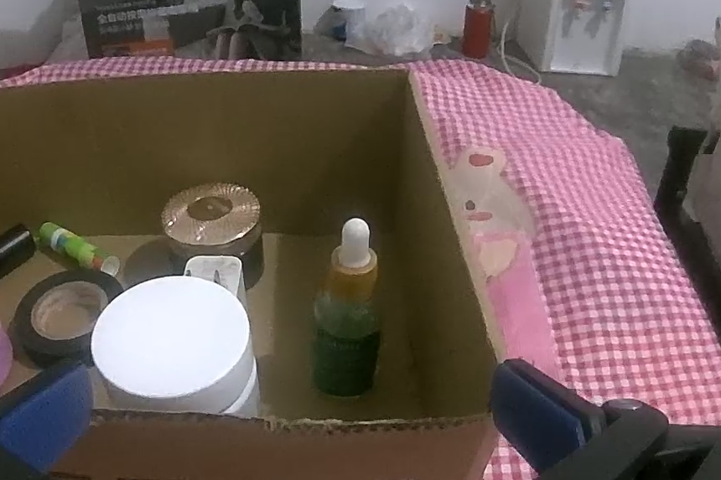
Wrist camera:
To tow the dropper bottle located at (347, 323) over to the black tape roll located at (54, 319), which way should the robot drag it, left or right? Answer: left
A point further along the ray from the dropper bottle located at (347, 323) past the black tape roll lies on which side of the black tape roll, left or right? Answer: left
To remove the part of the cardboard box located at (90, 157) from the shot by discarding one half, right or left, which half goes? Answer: left
